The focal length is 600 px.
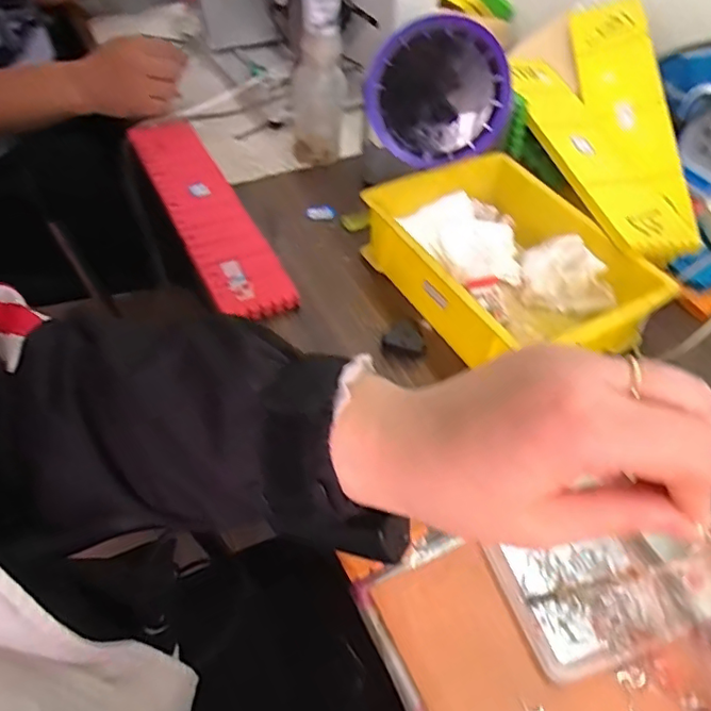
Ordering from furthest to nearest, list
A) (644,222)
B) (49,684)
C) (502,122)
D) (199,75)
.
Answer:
1. (199,75)
2. (502,122)
3. (644,222)
4. (49,684)

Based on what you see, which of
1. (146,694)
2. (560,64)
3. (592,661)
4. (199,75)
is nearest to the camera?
(146,694)

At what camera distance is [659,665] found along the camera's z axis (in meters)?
0.37

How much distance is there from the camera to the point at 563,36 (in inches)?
30.66

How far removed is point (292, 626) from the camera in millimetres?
452

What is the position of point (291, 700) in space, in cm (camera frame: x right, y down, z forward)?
(-4.9, 26.4, 45.6)

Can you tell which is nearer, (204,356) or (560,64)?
(204,356)

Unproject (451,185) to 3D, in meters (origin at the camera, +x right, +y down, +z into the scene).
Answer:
(0.103, -0.182, 0.644)

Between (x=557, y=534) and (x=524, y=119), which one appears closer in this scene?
(x=557, y=534)

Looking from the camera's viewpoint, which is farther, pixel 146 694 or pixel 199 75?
pixel 199 75

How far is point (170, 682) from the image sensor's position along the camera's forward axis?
35.8 centimetres

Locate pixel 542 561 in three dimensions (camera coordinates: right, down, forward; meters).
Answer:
(0.128, 0.141, 0.410)

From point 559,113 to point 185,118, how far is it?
45.8cm

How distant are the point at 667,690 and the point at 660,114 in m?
0.57

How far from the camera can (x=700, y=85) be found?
0.65 m

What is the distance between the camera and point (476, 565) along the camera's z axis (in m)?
0.40

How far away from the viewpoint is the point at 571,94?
28.15 inches

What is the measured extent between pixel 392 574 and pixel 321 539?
13.9 centimetres

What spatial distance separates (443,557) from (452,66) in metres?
0.49

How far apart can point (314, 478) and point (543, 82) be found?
65.6 centimetres

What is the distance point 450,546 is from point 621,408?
0.25 m

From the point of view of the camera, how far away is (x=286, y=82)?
80.4 centimetres

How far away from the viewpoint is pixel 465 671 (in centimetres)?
37.0
